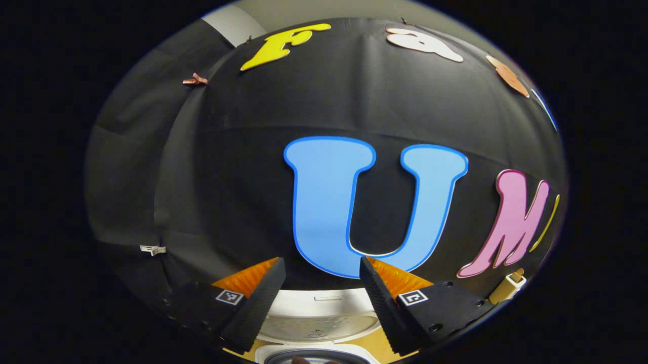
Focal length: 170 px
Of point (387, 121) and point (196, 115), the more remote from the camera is point (196, 115).
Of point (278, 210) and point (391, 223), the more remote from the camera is point (278, 210).
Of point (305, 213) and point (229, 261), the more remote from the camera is point (229, 261).
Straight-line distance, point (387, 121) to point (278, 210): 10.8 in.
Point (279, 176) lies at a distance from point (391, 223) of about 8.9 in.
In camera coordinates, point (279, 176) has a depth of 11.8 in.
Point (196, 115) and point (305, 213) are 20.0 in apart.
